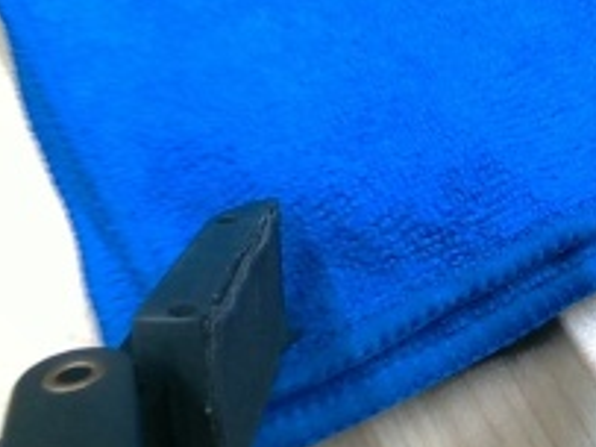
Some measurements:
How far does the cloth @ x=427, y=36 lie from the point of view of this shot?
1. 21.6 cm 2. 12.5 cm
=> 2.
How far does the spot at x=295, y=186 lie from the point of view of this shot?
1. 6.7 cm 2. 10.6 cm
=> 2.
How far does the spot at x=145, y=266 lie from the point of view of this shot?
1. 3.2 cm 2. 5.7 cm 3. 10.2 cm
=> 3.
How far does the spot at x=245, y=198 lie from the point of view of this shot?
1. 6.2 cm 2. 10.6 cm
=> 2.
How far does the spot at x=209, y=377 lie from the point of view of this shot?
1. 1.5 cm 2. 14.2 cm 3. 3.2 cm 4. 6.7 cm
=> 4.
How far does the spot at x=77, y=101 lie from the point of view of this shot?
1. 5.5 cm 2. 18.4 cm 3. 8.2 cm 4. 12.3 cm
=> 4.
